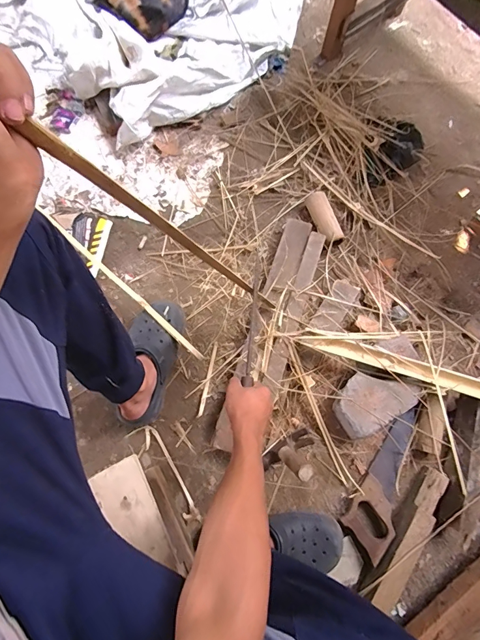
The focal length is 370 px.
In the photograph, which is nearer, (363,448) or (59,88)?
(363,448)

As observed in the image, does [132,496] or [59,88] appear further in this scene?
[59,88]

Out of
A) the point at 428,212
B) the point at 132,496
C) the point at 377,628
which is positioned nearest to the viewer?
the point at 377,628

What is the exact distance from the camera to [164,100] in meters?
0.95

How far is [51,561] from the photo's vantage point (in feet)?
1.20

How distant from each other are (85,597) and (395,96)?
128.5cm

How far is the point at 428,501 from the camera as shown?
0.73 m

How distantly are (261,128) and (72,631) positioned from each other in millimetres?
1073

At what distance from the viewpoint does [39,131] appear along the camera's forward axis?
24.6 centimetres

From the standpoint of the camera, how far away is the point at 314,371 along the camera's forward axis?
810 millimetres

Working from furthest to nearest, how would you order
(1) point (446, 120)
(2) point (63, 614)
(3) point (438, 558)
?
(1) point (446, 120) → (3) point (438, 558) → (2) point (63, 614)

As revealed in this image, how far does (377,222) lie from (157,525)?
2.566 ft

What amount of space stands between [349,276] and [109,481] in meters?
0.69

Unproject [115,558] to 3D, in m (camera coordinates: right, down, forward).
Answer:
(-0.130, 0.248, 0.382)

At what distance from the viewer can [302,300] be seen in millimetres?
829

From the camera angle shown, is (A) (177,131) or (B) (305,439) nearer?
(B) (305,439)

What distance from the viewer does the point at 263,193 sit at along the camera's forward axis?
96.3 centimetres

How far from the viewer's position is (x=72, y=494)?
397mm

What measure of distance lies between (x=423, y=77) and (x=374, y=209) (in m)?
0.48

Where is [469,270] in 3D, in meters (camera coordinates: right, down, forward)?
(0.567, -0.123, 0.910)

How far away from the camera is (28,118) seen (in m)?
0.23

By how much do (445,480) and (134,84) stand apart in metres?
1.17

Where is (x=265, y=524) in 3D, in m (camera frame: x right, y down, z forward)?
(0.027, 0.221, 0.399)
